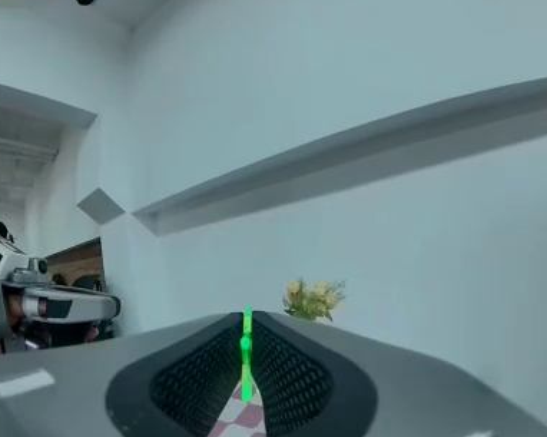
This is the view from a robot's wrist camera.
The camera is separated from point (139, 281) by 41.2 inches.
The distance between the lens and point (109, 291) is 45.3 inches.
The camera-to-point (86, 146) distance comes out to 41.9 inches.
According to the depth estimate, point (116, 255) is 43.5 inches from the camera.
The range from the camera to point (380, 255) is 28.5 inches.
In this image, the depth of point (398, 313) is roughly 27.2 inches.
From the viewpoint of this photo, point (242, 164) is 30.5 inches away.
